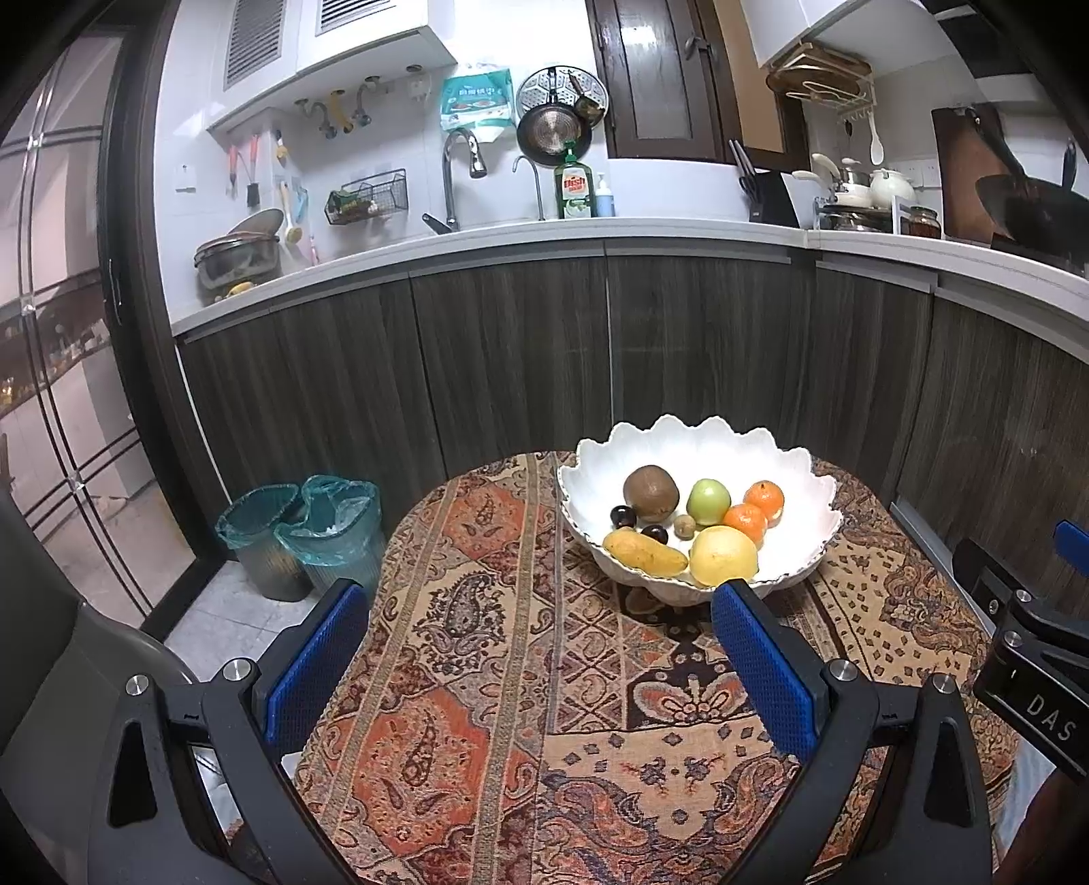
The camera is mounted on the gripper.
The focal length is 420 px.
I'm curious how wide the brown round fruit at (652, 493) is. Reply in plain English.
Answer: For the brown round fruit at (652, 493), the width is 0.057 m.
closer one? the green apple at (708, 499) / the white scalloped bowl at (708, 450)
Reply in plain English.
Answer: Of the green apple at (708, 499) and the white scalloped bowl at (708, 450), the lower depth value goes to the green apple.
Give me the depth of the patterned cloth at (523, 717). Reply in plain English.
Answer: In camera coordinates, the patterned cloth at (523, 717) has a depth of 0.252 m.
